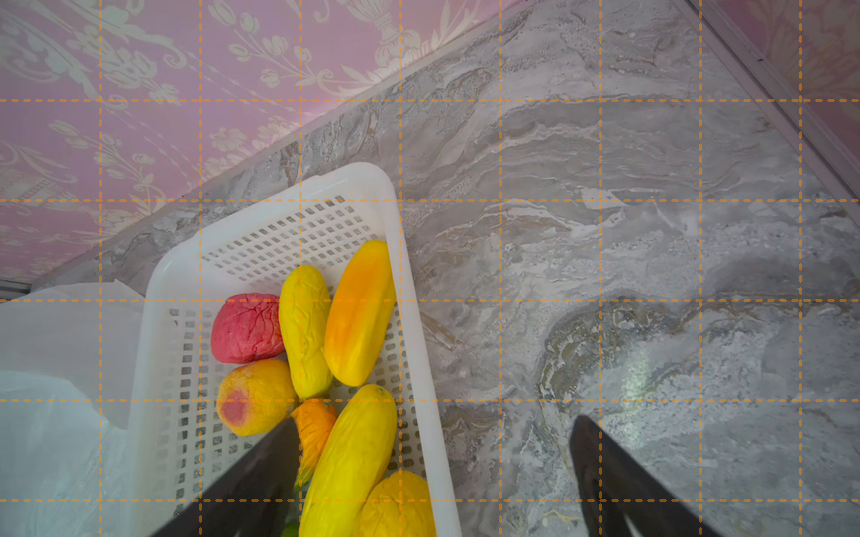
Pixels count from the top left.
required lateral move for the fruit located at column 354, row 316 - left
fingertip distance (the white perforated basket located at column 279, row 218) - 236mm
